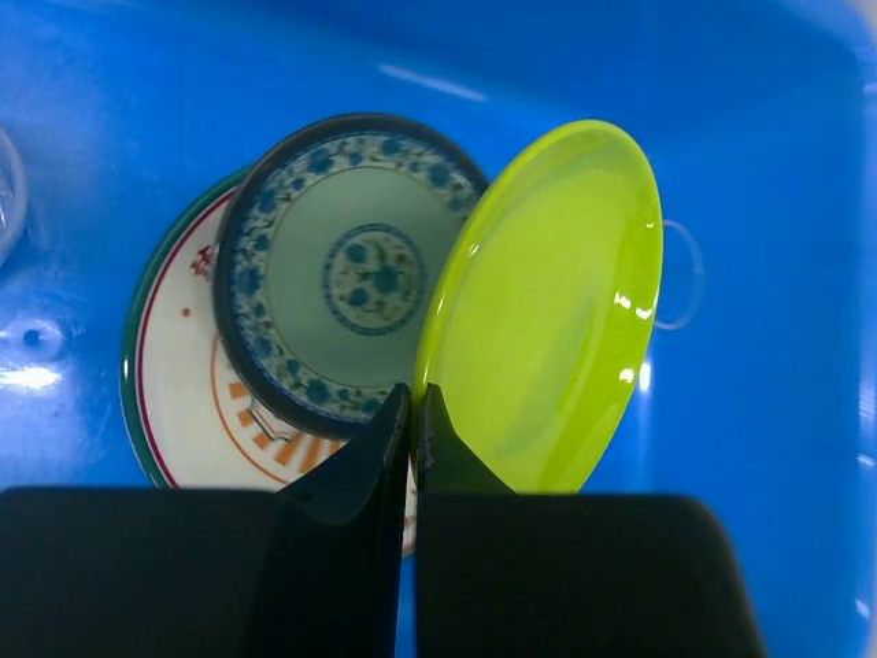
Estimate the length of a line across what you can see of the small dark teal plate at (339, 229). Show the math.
Actual size ≈ 14.0 cm
Opposite edges: (273, 410), (389, 115)
Size in the image = √((389 − 273)² + (410 − 115)²) = 317 px
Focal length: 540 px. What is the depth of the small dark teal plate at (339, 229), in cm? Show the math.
Distance from the camera = focal length × actual size / size in the image = 540 × 14.0 / 317 = 23.8 cm
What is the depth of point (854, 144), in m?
0.305
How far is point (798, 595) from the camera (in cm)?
32.3
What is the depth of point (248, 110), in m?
0.255
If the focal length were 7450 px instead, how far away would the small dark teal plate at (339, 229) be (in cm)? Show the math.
Distance from the camera = focal length × actual size / size in the image = 7450 × 14.0 / 317 = 329.0 cm
